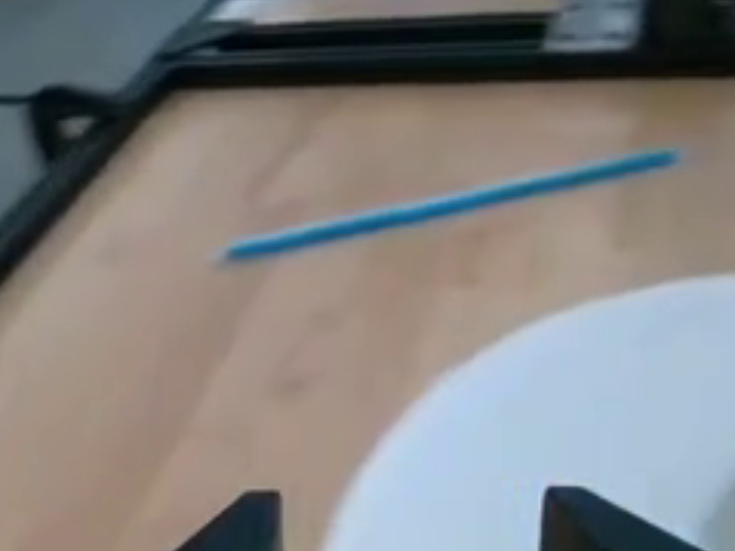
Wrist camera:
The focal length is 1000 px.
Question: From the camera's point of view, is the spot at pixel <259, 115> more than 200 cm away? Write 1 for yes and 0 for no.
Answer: 0

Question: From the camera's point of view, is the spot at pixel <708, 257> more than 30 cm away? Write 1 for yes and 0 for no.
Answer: 1

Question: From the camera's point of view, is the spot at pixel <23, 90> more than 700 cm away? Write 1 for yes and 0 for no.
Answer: 0

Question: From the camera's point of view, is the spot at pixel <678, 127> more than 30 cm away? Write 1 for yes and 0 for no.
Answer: 1

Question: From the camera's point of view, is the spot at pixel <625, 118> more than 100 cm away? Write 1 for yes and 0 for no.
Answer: 0

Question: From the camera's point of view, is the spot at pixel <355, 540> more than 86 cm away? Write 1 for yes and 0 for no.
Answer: 0

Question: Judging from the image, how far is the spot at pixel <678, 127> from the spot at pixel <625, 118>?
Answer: 3.2 cm

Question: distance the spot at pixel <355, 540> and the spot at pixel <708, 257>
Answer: 23.7 cm

